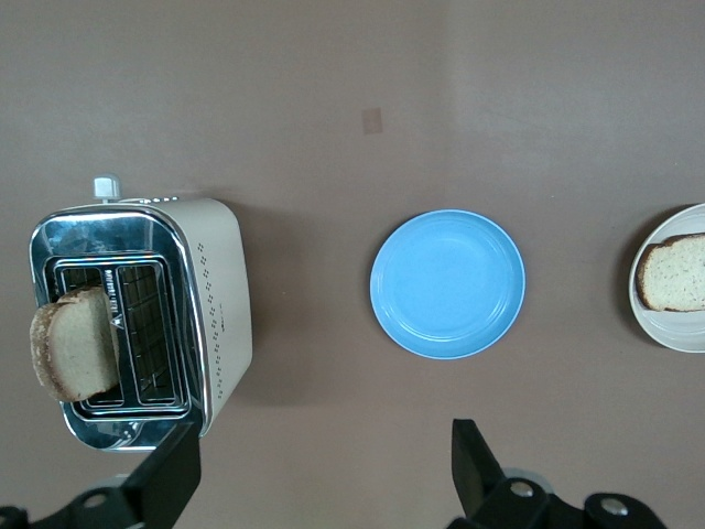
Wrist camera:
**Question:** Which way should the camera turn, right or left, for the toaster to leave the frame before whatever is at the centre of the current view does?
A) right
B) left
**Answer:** A

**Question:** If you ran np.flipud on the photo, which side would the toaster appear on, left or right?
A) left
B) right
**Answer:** A

